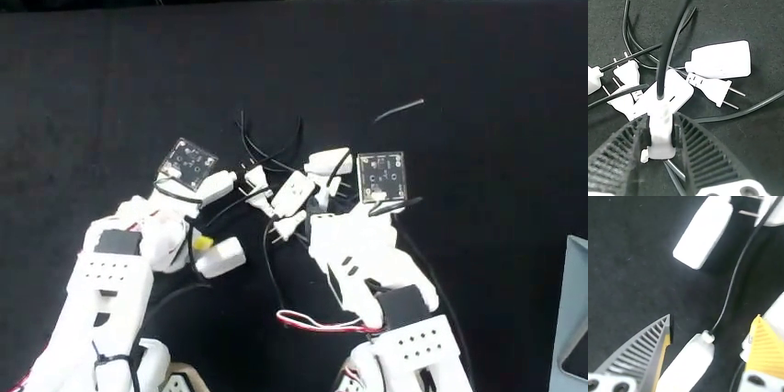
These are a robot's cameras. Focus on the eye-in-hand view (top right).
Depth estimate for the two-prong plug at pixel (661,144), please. 12.8 cm
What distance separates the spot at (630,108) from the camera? 20.5 cm
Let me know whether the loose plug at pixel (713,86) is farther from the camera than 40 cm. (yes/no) No
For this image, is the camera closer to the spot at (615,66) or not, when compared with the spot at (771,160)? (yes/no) No
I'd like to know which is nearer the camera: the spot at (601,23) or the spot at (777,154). The spot at (777,154)
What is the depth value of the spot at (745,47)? 18.9 cm
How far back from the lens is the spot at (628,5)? 25.4 cm
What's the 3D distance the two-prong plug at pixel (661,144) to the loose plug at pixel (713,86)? 8.0 cm
